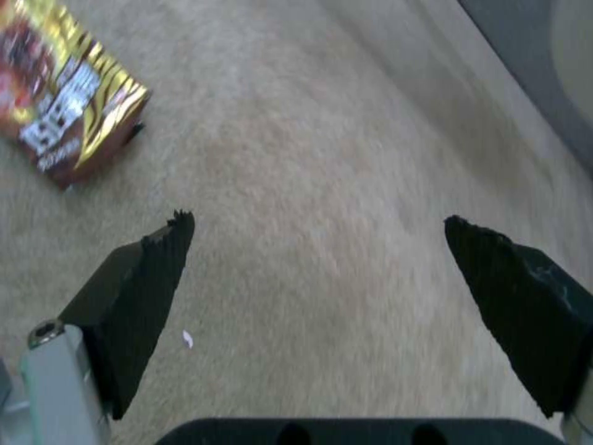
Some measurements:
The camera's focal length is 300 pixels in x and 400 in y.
Compare the depth of the carpet @ [346, 154] and the spot at pixel [302, 192]; which is closer to the camera?
The spot at pixel [302, 192]

Guess how far the gold-brown wrapper @ [64, 102] is from the lens.
7.8 inches

What's the distance from my viewpoint to the spot at pixel [307, 322]?
10.0 inches

What's the distance to the spot at pixel [298, 122] from the camera position?
12.2 inches

Do you think the spot at pixel [76, 380] or the spot at pixel [29, 242] is closer to the camera?
The spot at pixel [76, 380]

Out of the spot at pixel [223, 167] and the spot at pixel [138, 97], which is closer in?
The spot at pixel [138, 97]

